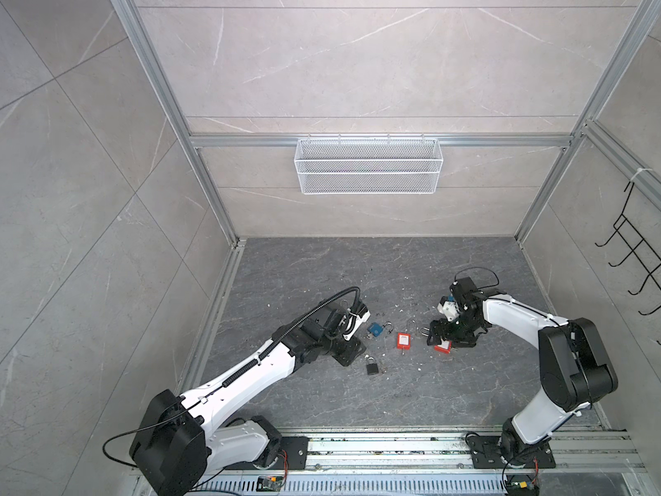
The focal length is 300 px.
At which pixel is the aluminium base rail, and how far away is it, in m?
(422, 461), 0.745 m
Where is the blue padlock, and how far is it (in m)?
(376, 328), 0.971 m
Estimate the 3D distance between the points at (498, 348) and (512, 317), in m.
0.392
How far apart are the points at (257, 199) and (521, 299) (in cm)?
101.4
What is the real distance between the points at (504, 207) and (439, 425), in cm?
81.1
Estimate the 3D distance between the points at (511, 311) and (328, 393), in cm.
53.7
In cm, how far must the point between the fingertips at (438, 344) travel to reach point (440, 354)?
3.4
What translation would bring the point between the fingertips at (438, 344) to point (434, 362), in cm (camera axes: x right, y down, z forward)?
-1.6, 5.3, -1.0
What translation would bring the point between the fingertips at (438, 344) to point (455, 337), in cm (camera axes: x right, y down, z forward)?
2.1, -4.2, -9.3
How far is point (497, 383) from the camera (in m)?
0.870
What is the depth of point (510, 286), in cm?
108.7
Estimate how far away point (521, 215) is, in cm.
119.9
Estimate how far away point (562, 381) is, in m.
0.469
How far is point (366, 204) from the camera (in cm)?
114.0
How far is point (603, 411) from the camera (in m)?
0.862
